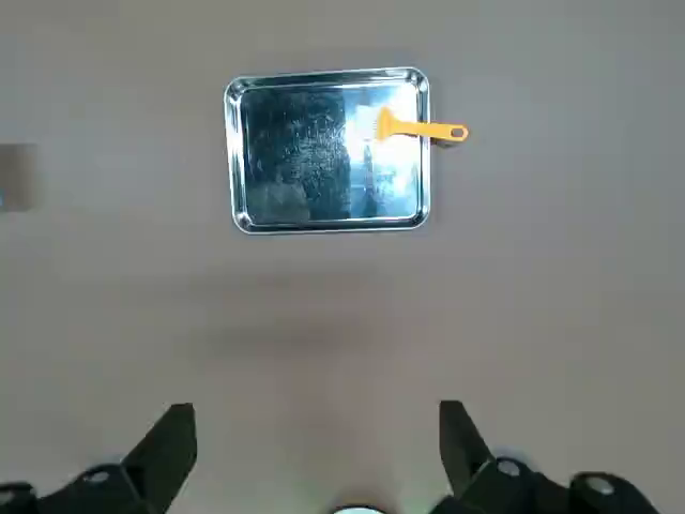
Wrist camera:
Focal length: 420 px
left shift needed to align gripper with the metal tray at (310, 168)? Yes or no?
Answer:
yes
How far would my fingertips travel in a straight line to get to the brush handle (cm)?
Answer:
44.2cm
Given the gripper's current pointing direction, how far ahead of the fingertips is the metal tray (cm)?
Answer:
42.4cm
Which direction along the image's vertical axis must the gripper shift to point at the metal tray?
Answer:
up
